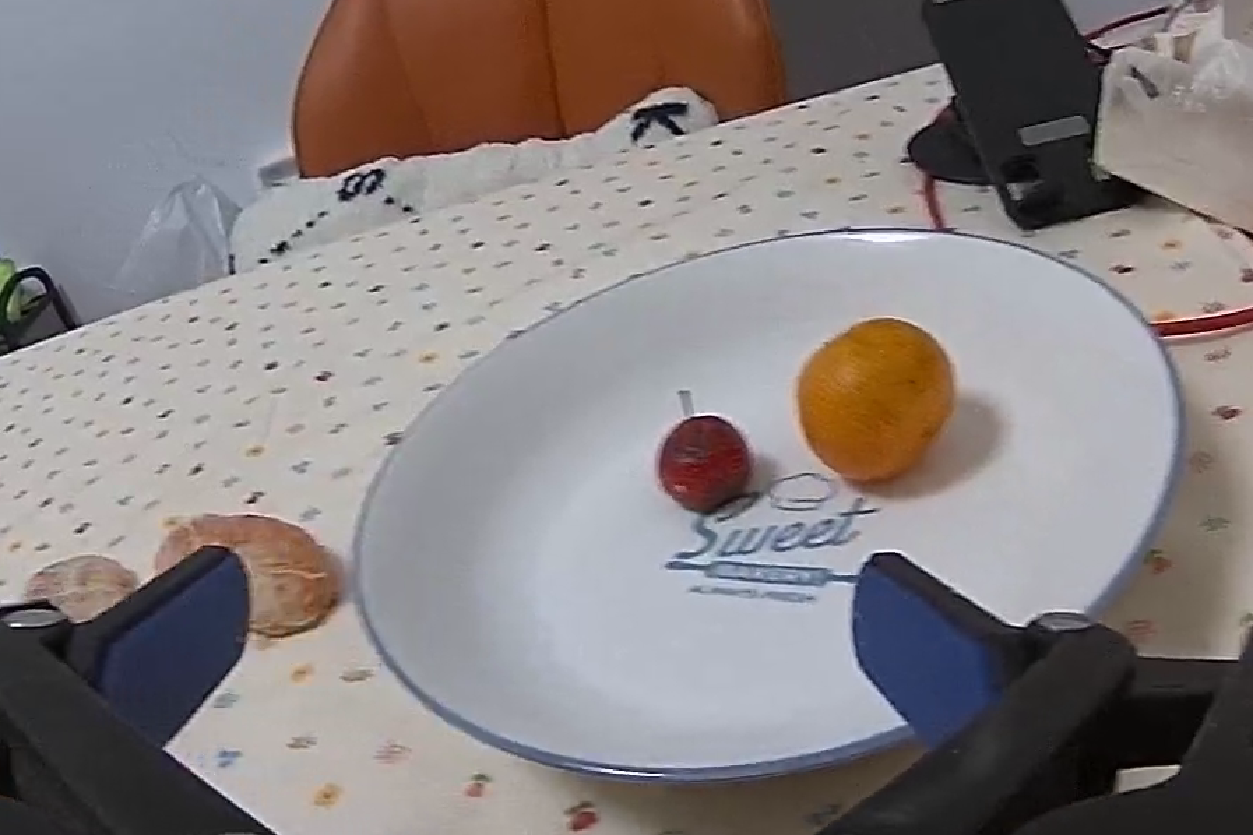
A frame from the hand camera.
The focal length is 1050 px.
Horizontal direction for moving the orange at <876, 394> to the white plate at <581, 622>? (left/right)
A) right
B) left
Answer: B
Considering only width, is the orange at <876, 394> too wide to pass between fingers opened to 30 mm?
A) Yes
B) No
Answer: A
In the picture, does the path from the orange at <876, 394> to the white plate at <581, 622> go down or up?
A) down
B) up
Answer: A
